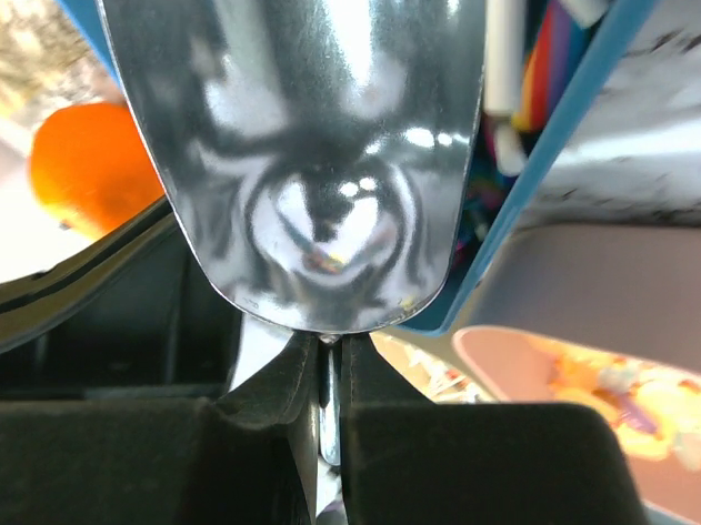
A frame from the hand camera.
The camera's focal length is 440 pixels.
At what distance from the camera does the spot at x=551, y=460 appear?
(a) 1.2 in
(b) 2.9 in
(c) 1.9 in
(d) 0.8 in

(a)

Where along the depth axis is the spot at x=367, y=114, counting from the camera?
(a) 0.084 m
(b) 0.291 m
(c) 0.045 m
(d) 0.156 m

(a)

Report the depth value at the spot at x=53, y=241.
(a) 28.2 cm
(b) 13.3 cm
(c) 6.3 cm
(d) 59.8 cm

(d)

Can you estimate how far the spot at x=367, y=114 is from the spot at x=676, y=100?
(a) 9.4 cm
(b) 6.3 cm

(b)

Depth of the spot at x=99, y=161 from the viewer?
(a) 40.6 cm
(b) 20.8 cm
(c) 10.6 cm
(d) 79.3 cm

(b)

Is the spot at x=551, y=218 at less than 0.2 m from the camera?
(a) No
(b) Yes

(b)

